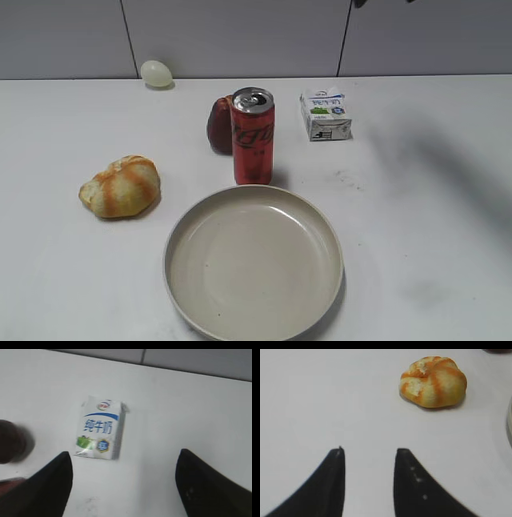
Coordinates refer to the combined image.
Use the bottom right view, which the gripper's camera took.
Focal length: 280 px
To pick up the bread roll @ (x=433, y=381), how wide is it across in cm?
~9.3 cm
